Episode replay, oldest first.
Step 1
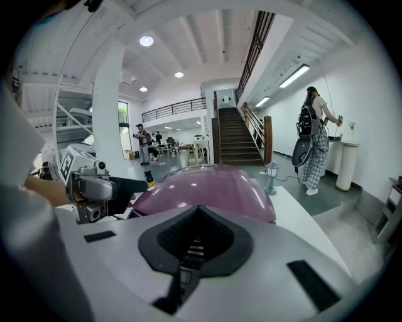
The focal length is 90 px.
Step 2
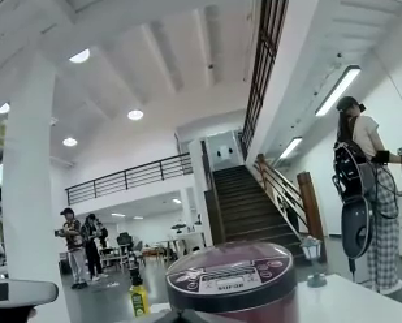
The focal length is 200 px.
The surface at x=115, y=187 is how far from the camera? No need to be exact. Looks like 7.3 m.
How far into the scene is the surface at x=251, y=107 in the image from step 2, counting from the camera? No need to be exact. That's 5.1 m.
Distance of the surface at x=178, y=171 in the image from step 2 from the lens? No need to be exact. Looks like 7.3 m.
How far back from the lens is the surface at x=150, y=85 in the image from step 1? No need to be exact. About 5.9 m.
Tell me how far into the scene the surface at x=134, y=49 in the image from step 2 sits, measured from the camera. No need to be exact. 5.6 m or so.
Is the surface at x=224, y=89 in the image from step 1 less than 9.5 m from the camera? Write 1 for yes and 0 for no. 1
